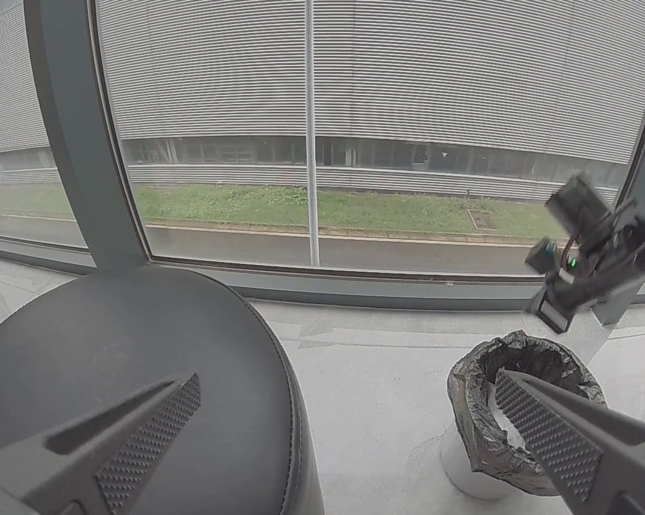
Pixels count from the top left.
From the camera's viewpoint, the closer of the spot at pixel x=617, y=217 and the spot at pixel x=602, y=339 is the spot at pixel x=617, y=217.
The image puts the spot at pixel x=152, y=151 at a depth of 76 centimeters.
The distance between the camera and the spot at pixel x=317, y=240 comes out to 86 centimeters.
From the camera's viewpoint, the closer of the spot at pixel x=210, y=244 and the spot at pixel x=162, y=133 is the spot at pixel x=162, y=133.
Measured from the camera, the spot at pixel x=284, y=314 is 85 centimeters away.
